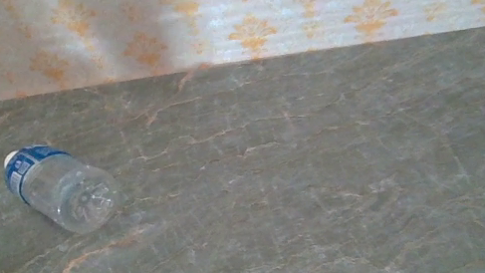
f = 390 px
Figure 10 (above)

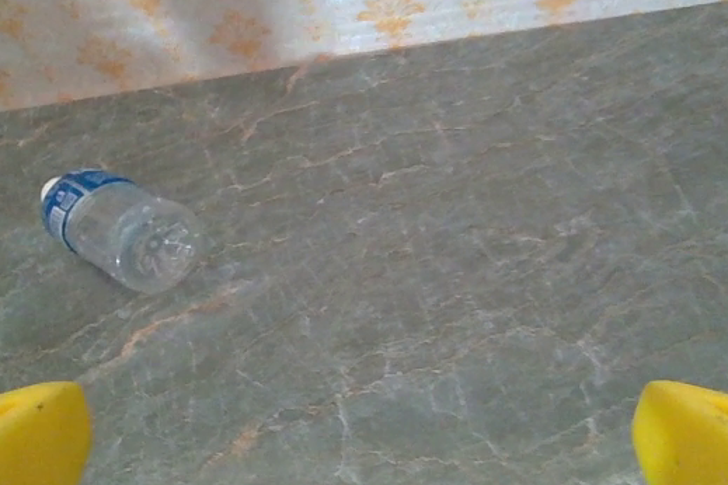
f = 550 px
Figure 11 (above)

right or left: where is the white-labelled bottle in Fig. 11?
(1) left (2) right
(1) left
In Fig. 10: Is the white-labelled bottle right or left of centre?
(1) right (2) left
(2) left
